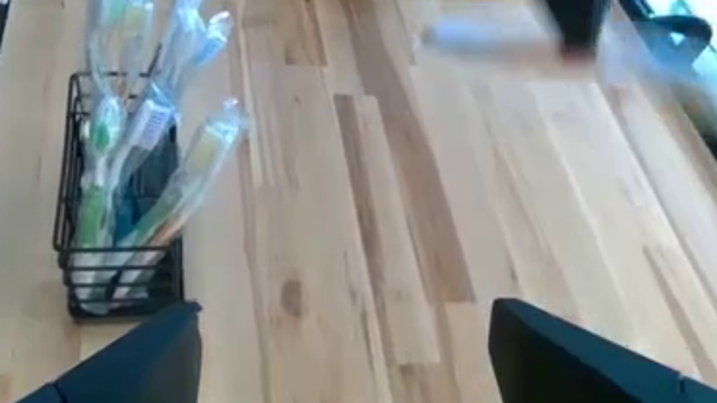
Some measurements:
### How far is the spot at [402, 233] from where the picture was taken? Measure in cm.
about 54.5cm

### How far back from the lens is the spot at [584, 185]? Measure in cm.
about 62.8cm

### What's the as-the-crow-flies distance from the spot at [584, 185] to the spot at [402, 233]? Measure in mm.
about 203mm

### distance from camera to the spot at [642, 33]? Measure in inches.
about 31.5in

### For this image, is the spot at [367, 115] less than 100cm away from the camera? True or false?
true

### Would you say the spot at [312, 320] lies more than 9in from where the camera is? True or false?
true

